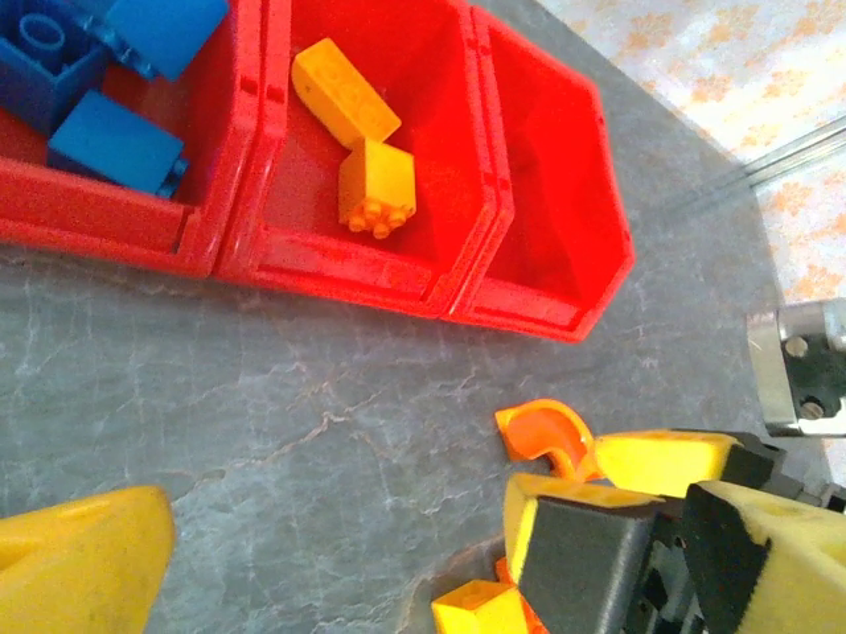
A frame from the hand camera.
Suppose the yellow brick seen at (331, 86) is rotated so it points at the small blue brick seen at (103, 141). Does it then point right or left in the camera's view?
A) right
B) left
B) left
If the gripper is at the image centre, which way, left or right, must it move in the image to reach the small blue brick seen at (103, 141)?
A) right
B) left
B) left
